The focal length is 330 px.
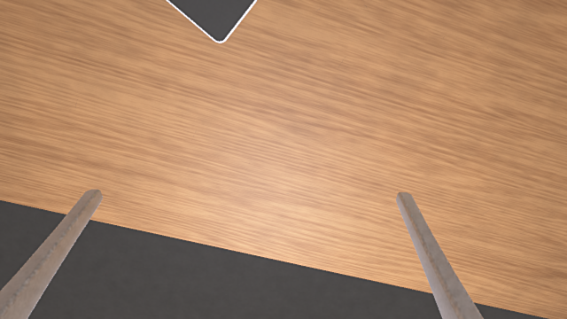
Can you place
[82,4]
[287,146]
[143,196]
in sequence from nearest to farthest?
[82,4] → [287,146] → [143,196]

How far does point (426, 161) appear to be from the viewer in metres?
0.467

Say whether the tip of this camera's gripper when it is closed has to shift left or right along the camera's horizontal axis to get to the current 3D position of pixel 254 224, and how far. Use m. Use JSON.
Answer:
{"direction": "left", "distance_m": 0.036}

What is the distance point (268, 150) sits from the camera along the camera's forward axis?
46.1cm

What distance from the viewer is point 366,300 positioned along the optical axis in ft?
6.400

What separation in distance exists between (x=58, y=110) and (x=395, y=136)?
0.444 metres

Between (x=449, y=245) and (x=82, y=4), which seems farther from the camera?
(x=449, y=245)

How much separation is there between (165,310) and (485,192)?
2.062 m

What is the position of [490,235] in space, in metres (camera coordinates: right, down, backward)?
(0.340, 0.125, -0.546)

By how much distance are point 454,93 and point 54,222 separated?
1.862 metres

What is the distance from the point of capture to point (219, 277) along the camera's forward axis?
1.856 m

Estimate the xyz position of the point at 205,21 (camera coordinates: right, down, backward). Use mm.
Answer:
(-85, -150, -360)

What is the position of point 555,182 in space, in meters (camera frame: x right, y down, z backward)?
(0.397, 0.034, -0.483)

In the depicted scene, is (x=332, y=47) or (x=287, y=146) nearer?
(x=332, y=47)

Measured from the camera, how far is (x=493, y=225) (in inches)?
20.99

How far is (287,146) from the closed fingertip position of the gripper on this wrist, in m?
0.346

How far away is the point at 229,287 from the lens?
6.249 ft

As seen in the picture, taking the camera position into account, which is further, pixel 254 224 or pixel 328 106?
pixel 254 224

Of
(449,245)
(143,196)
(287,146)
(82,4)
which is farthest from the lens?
(449,245)

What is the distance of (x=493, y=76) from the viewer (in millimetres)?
397

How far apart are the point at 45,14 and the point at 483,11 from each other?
0.478 metres

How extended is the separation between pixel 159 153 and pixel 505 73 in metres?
0.455

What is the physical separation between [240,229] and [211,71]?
269 mm

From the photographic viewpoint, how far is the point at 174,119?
1.433 feet

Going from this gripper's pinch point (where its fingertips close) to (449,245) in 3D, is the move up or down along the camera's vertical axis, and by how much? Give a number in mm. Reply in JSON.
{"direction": "down", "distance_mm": 132}

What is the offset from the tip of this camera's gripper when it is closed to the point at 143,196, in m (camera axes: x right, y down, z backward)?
(-0.206, 0.045, -0.400)

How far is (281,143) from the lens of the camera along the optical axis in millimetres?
455
